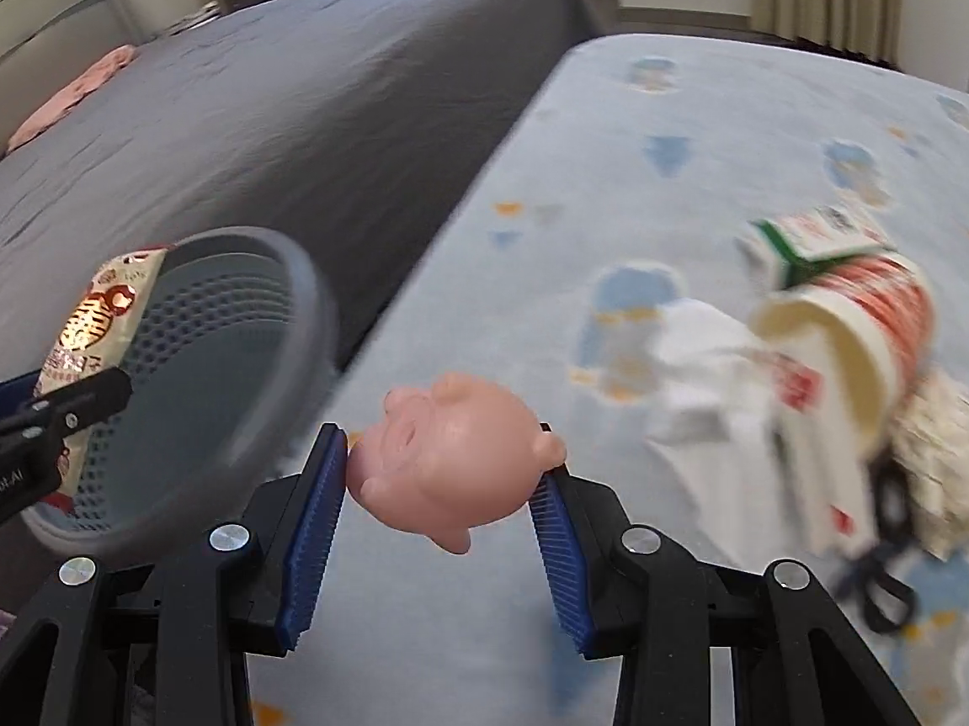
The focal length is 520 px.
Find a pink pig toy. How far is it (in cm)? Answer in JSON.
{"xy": [456, 456], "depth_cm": 9.7}
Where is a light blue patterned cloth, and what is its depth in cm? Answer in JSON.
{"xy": [433, 707], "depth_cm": 14.8}
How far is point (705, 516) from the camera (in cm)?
16.6
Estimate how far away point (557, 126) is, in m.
0.37
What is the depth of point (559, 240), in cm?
28.7
